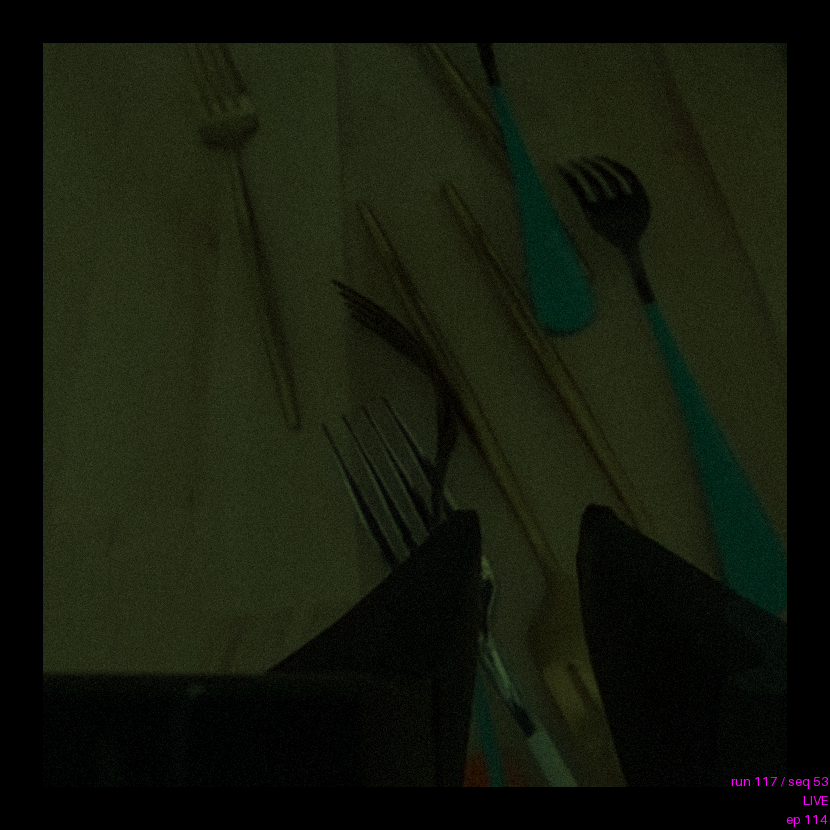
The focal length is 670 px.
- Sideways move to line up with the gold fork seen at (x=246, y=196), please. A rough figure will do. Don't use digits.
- left by ten centimetres
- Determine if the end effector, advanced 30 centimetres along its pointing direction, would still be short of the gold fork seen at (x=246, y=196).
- nope
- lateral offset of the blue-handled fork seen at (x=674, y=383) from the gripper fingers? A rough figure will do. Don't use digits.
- right by five centimetres
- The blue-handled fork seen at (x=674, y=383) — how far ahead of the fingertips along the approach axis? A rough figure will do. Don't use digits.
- ten centimetres
